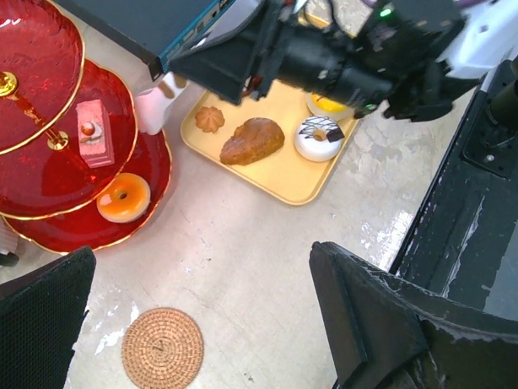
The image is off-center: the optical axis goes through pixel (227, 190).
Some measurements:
In metres, what are the coordinates of the glazed donut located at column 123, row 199 in a camera-aligned frame (x forward, y left, z up) whose origin is the gripper's fingertip point?
Answer:
(0.319, 0.126, 0.013)
I'm trying to figure out where the pink cake slice is compared to the tips of the gripper fingers. Can you give me x, y, z in metres? The axes follow the camera: x forward, y left, z up.
Answer:
(0.233, 0.133, 0.099)
